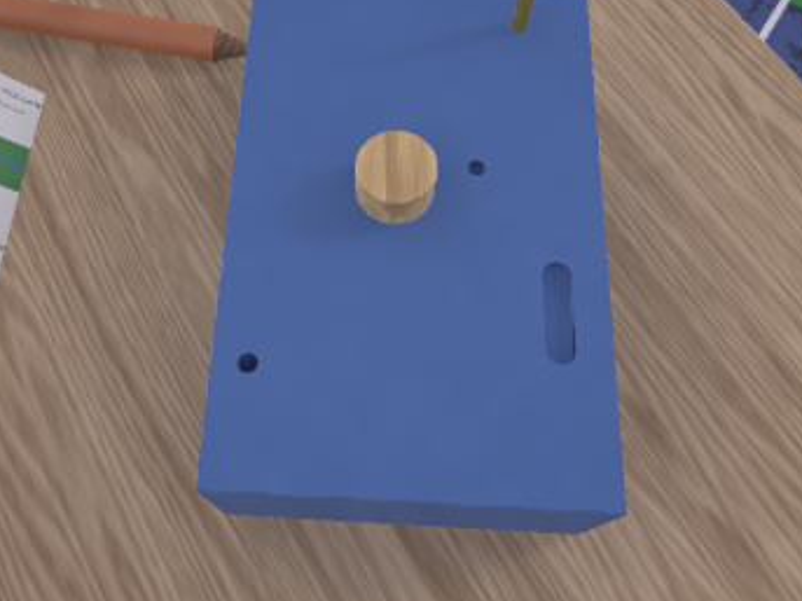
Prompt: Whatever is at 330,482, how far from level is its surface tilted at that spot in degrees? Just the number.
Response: 1

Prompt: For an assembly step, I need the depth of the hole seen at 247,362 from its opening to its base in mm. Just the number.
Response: 8

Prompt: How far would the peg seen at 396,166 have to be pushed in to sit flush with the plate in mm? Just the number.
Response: 14

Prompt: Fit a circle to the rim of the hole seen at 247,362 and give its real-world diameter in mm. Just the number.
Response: 6

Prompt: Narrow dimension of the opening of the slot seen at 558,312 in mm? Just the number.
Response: 8

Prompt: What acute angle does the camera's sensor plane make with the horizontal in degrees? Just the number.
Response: 20

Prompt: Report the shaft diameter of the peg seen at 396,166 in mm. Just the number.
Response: 23

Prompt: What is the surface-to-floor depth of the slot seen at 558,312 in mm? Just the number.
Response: 3

